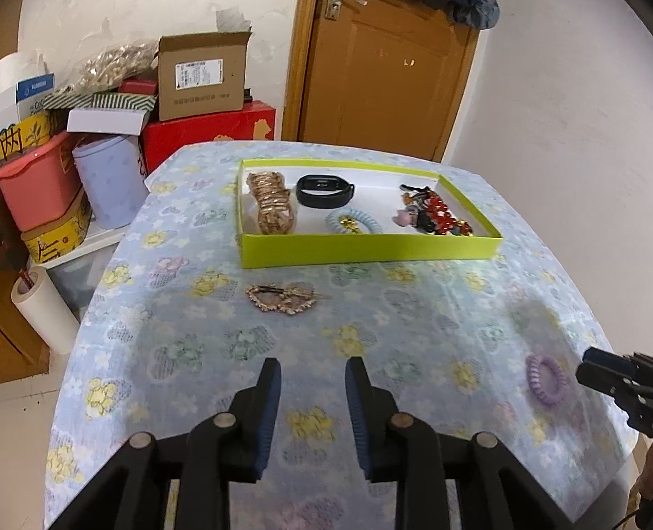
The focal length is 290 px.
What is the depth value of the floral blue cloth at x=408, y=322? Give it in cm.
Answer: That's 20.9 cm.
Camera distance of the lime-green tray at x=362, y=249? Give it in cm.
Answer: Its depth is about 23.7 cm.
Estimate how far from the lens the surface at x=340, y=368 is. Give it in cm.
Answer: About 17.2 cm.
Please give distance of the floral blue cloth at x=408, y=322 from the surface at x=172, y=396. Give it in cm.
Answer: Close to 17.3 cm.
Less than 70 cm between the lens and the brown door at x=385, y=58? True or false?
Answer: False
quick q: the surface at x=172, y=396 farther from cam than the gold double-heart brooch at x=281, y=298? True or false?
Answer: False
